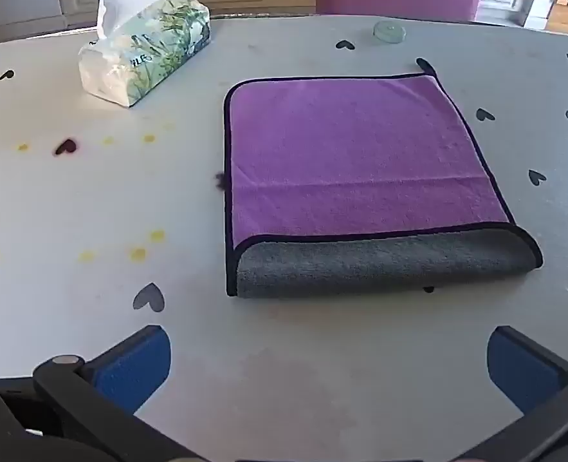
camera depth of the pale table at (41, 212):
18 in
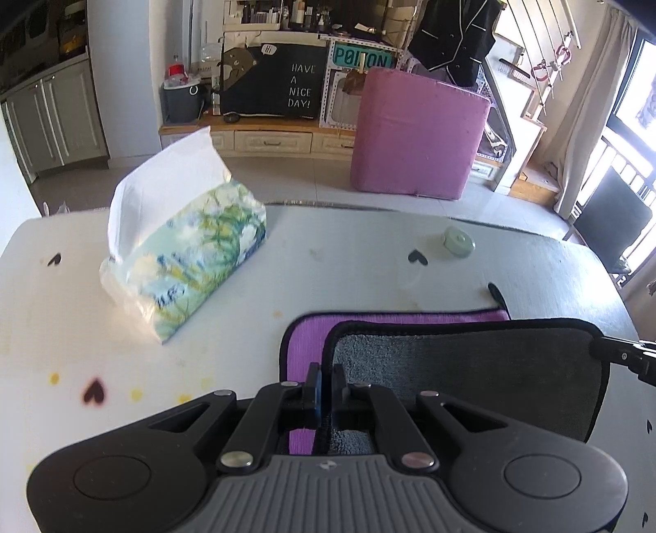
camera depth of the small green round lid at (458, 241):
16 in
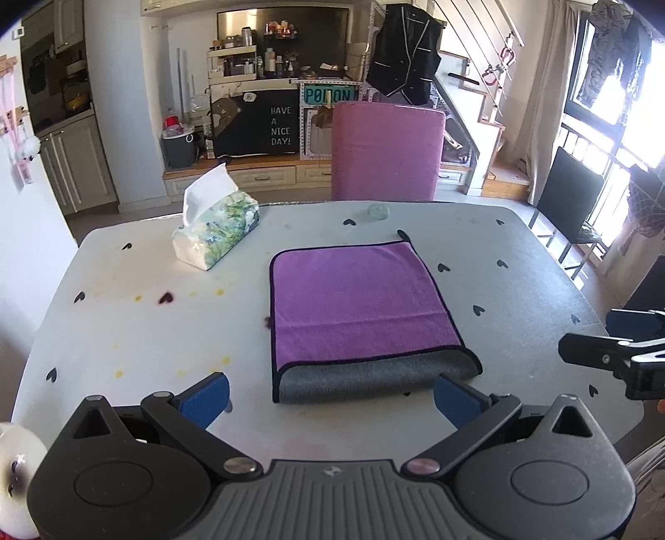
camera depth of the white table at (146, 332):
17 in
